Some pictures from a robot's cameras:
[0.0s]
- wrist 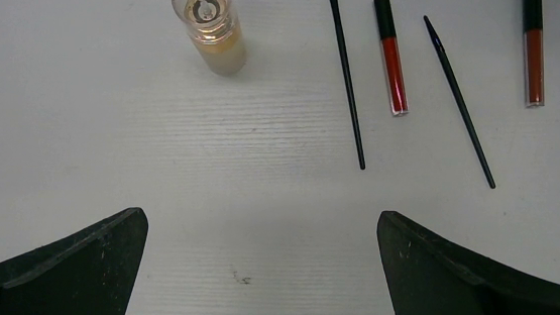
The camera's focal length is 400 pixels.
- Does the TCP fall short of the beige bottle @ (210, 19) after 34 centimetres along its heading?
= No
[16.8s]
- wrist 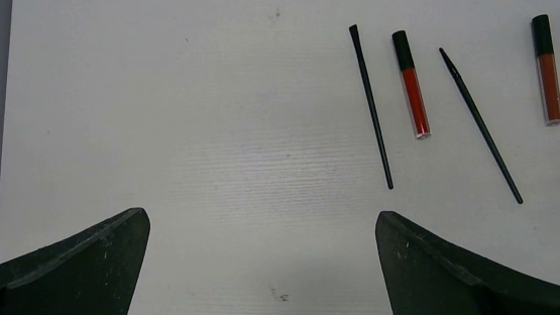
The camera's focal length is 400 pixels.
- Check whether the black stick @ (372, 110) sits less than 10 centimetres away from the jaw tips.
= No
